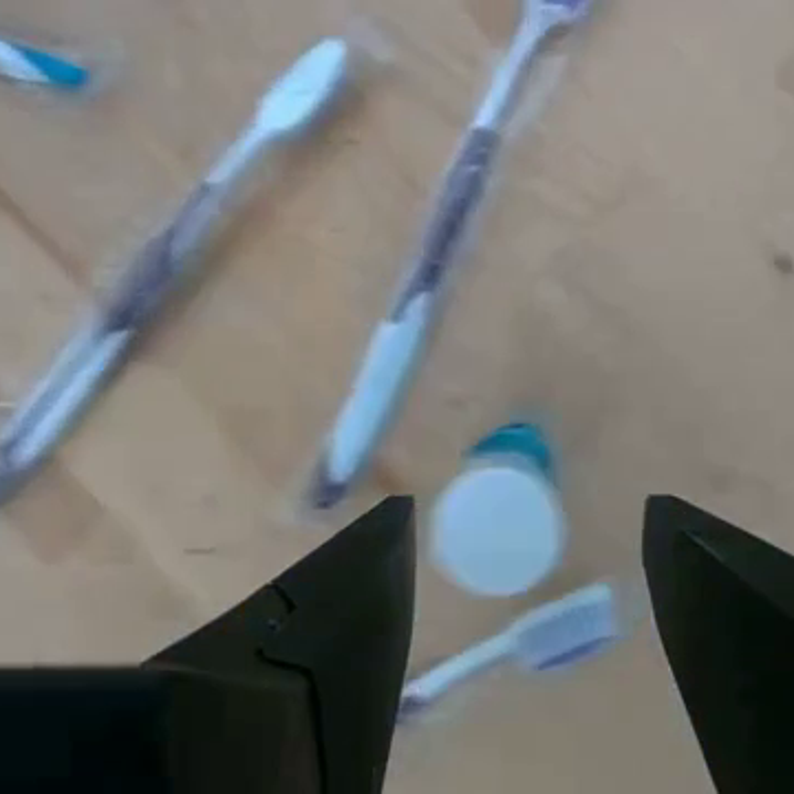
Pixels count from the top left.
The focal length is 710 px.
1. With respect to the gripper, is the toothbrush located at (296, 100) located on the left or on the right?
Left
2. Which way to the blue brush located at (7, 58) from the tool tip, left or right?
Left
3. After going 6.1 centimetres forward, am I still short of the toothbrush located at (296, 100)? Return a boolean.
True
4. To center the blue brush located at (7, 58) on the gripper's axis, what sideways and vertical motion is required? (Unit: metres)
Left: 0.152 metres / up: 0.078 metres
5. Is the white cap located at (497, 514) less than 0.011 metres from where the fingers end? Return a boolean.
False
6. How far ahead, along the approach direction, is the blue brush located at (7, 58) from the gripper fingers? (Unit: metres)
Approx. 0.147 metres
